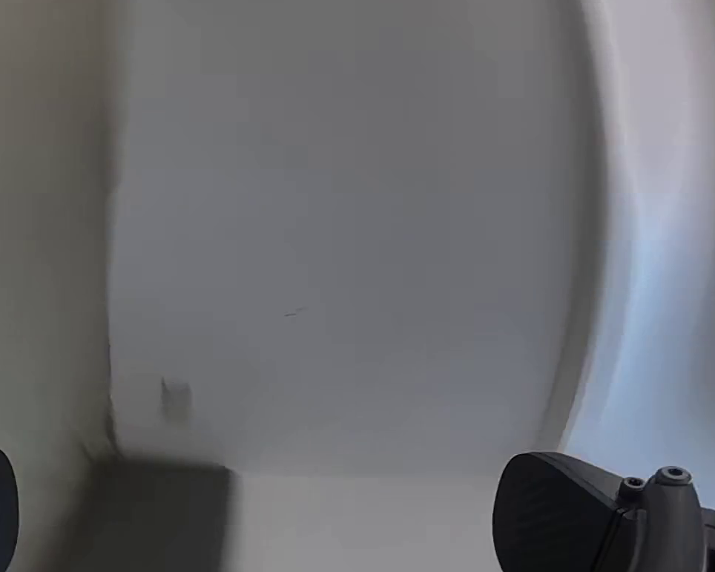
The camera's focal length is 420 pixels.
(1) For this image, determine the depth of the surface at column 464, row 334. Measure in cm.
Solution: The camera is separated from the surface at column 464, row 334 by 166 cm.
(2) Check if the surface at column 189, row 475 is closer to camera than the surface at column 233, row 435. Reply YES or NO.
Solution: YES
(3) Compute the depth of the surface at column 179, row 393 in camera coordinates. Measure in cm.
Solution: The distance between the camera and the surface at column 179, row 393 comes out to 142 cm.
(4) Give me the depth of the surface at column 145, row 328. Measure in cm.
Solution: The distance from the camera to the surface at column 145, row 328 is 134 cm.
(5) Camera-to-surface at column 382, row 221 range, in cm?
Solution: Along the camera's viewing axis, the surface at column 382, row 221 is 147 cm out.
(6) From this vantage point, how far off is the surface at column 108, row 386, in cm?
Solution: Measured from the camera, the surface at column 108, row 386 is 135 cm away.
